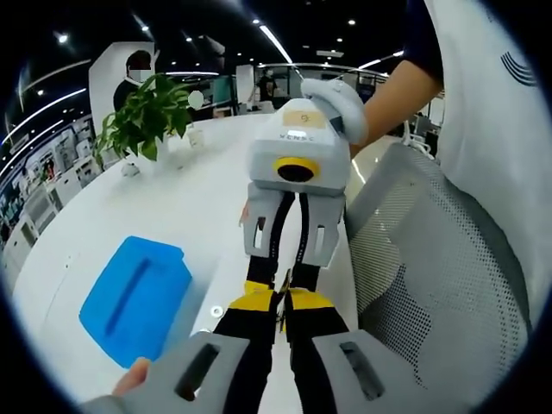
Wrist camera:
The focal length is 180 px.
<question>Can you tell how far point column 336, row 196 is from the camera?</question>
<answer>About 14.8 cm from the camera.</answer>
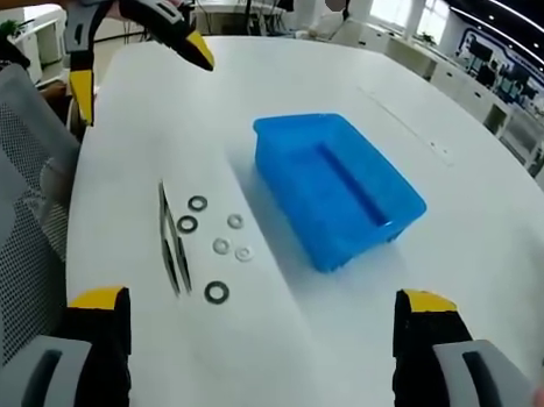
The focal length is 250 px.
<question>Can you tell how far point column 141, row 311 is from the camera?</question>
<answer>About 15.8 cm from the camera.</answer>
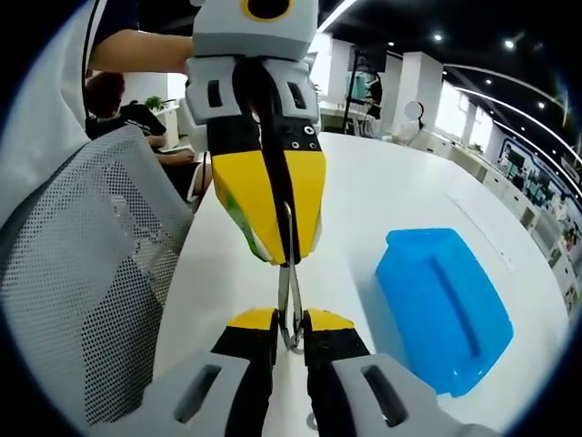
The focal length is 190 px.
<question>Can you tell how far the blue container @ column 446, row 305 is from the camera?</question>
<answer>About 15.5 cm from the camera.</answer>
